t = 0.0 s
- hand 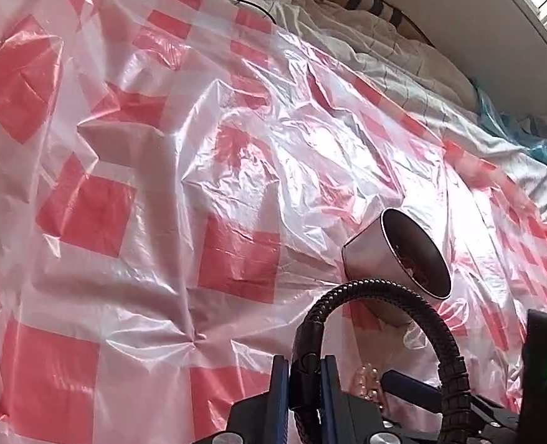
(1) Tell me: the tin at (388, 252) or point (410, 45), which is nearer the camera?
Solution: tin at (388, 252)
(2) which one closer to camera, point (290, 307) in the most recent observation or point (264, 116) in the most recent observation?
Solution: point (290, 307) in the most recent observation
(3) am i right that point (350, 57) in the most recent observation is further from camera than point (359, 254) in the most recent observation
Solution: yes
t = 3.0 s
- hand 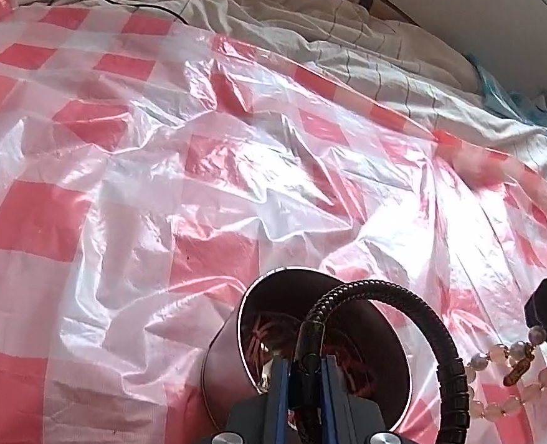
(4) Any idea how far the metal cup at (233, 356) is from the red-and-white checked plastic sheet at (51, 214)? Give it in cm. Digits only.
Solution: 13.6
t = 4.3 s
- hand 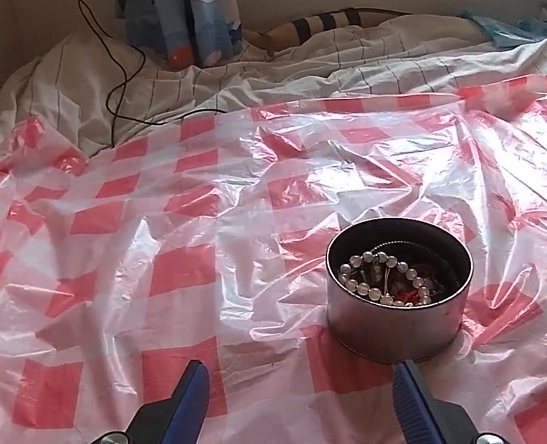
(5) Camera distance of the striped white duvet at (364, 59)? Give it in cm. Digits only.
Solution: 75.3
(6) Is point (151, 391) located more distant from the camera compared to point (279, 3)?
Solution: no
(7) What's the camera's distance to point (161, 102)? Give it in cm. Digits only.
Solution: 70.9
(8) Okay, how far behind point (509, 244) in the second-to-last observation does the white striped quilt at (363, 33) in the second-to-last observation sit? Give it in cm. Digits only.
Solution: 26.8
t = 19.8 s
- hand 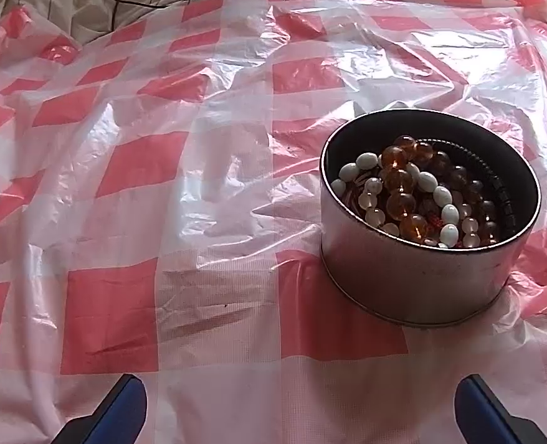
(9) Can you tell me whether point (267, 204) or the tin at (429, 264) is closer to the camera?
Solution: tin at (429, 264)
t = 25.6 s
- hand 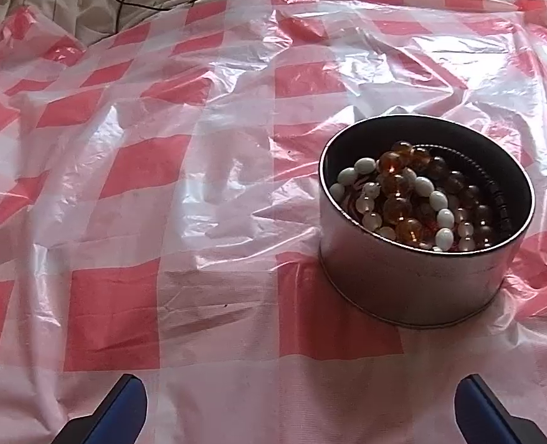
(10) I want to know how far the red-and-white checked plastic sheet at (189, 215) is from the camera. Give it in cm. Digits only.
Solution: 20.2
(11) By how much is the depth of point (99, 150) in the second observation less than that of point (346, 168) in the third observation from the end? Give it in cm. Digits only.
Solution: 18.2
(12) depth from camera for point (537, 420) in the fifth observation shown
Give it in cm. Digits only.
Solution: 10.9
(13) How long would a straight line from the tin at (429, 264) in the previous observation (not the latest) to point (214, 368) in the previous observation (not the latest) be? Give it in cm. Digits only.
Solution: 9.3
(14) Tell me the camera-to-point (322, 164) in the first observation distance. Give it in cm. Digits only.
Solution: 40.8
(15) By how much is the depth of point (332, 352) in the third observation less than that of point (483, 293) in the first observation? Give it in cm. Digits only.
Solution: 20.9
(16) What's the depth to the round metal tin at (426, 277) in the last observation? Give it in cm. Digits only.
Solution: 13.3
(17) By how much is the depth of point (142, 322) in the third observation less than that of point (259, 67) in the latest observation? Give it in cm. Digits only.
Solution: 7.3
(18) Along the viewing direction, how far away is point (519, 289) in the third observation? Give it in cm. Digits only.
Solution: 23.3
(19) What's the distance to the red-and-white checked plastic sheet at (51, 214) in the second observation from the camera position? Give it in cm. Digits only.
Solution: 19.7
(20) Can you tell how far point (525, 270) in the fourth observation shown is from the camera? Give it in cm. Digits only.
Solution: 15.7
